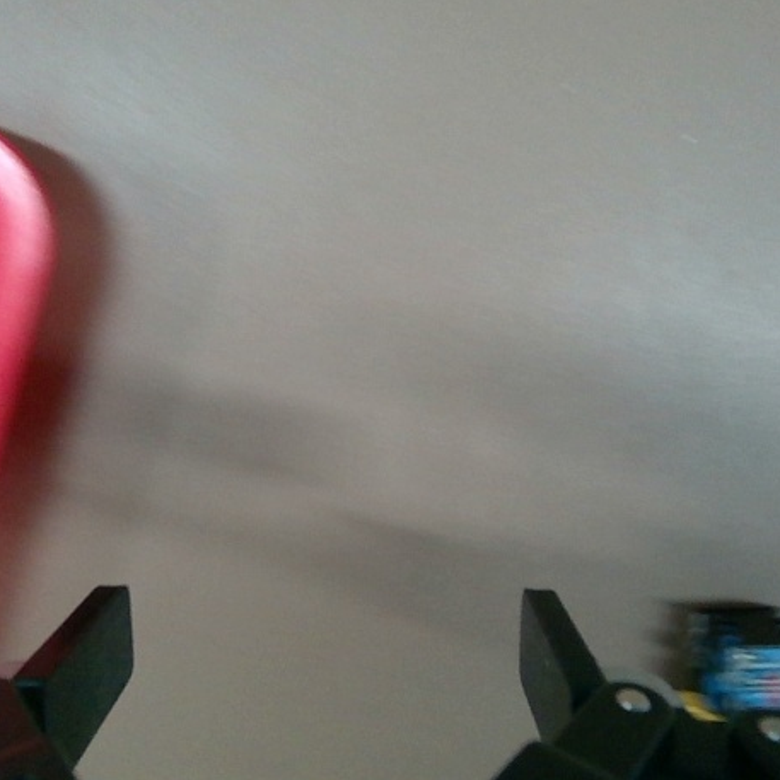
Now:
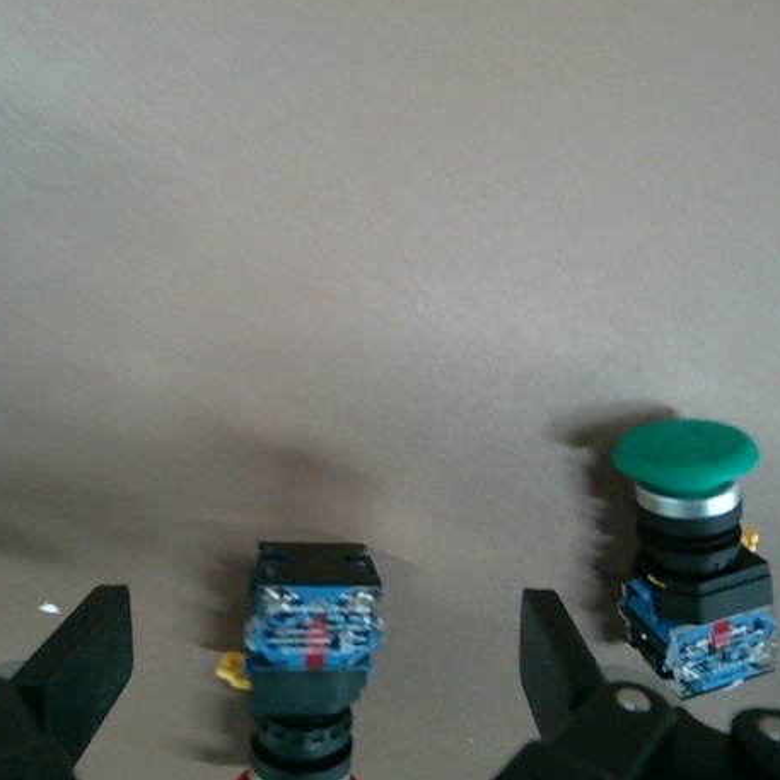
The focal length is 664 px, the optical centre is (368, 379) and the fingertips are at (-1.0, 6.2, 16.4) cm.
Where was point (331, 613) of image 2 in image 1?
out of view
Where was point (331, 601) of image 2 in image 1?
out of view
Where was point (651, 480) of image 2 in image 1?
out of view
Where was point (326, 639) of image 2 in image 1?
out of view
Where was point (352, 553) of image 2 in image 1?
[778, 616]
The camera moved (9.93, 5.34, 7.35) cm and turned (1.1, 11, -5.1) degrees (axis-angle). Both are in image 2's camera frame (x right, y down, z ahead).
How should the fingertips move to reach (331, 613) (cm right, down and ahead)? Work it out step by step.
In image 1: out of view, so can't triangulate
Estimated depth: about 17.4 cm
Right of the camera = (x - centre x) * depth / focal length = (331 - 368) * 17.4 / 664 = -1.0 cm
Down from the camera = (y - centre y) * depth / focal length = (613 - 379) * 17.4 / 664 = 6.1 cm
From the fingertips = (right, down, depth) - fingertips = (-1.0, 6.1, 17.4) - (-1.0, 6.2, 16.4) = (0.0, -0.1, 1.0) cm
If I closed now, would that point be between the fingertips? maybe
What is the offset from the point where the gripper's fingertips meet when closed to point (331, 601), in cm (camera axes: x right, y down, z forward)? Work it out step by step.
In image 1: out of view, so can't triangulate
Estimated depth: about 17.4 cm
Right of the camera = (x - centre x) * depth / focal length = (331 - 368) * 17.4 / 664 = -1.0 cm
Down from the camera = (y - centre y) * depth / focal length = (601 - 379) * 17.4 / 664 = 5.8 cm
From the fingertips = (right, down, depth) - fingertips = (-1.0, 5.8, 17.4) - (-1.0, 6.2, 16.4) = (0.0, -0.4, 1.0) cm
If I closed now, would that point be between the fingertips? maybe
